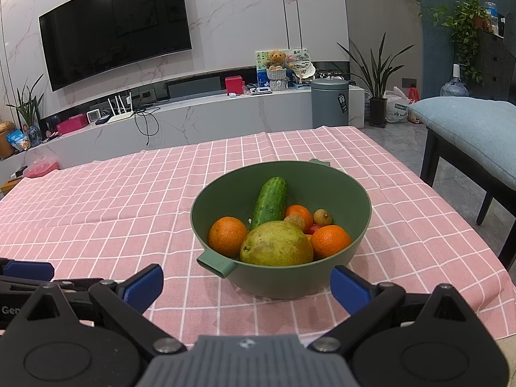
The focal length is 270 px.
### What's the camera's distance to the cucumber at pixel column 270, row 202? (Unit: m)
Maybe 0.311 m.

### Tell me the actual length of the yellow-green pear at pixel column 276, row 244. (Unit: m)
0.059 m, roughly.

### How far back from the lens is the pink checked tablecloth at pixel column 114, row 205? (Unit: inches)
It's 18.4 in away.

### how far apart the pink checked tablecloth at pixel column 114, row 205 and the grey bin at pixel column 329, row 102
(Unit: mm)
Roughly 1393 mm.

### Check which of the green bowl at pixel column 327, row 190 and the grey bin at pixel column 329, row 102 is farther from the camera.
the grey bin

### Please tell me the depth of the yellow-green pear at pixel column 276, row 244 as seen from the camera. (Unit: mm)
Somewhere near 212 mm.

